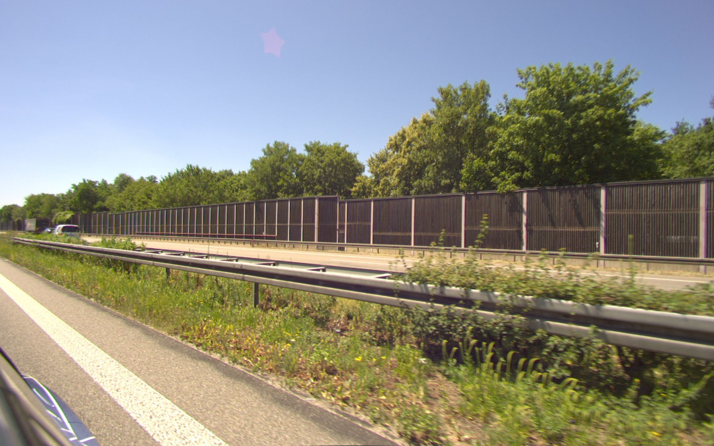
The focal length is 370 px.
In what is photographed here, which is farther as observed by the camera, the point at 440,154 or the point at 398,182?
the point at 398,182

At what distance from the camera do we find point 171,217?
54966mm

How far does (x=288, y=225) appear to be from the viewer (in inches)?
1443

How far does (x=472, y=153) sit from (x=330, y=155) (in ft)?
62.8

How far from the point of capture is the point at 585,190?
67.5 ft

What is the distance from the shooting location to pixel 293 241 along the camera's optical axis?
1426 inches

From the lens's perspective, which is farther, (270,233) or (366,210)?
(270,233)

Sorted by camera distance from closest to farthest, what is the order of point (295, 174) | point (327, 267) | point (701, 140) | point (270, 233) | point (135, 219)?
1. point (327, 267)
2. point (701, 140)
3. point (270, 233)
4. point (295, 174)
5. point (135, 219)

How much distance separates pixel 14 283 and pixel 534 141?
80.0 feet

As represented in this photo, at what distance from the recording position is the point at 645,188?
18.8m

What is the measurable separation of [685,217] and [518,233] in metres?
7.68

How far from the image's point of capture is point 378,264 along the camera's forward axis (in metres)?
17.4

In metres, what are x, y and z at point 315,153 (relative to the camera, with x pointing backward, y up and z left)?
(-41.21, 7.35, 3.99)

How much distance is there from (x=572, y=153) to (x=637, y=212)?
4.85 metres

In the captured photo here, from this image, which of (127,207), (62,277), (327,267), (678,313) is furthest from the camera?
(127,207)

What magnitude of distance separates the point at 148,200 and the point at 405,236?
51.8 meters

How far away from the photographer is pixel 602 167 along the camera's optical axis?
22.4 meters

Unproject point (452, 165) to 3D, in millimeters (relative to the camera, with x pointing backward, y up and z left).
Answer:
(-27051, 3973, -7378)

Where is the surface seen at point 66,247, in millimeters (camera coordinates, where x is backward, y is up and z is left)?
(-15162, -1013, 11648)

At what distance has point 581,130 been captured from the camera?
20556 millimetres

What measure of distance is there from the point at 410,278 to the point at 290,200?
26461 mm

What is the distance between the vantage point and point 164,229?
2231 inches

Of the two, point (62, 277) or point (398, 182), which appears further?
point (398, 182)
